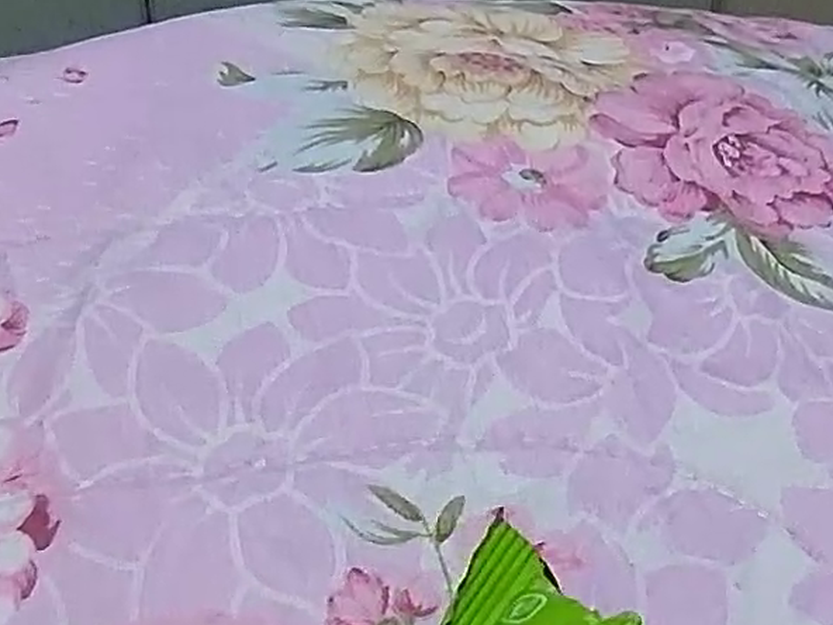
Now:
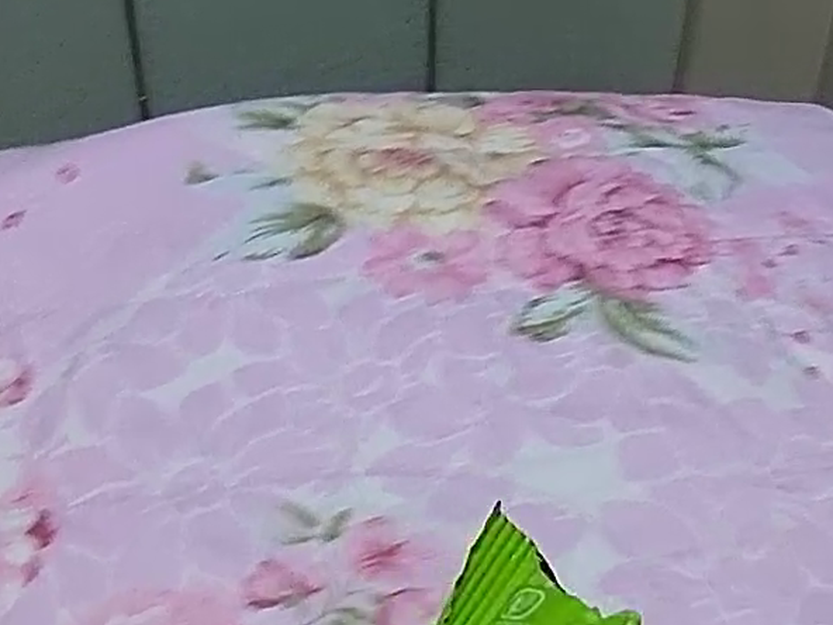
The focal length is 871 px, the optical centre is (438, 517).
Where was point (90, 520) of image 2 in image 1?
[104, 510]
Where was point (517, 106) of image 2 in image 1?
[607, 15]
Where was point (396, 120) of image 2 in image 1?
[469, 22]
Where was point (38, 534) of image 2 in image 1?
[34, 530]
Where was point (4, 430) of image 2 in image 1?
out of view
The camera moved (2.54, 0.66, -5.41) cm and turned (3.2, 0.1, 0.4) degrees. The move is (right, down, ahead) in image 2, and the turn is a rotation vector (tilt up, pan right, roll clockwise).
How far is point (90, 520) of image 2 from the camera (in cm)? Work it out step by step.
In image 1: (104, 510)
Lens distortion: too large to triangulate
Depth by eye ≈ 20.0 cm
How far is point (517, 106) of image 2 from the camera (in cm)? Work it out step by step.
In image 1: (607, 15)
Lens distortion: too large to triangulate
Depth by eye ≈ 33.8 cm
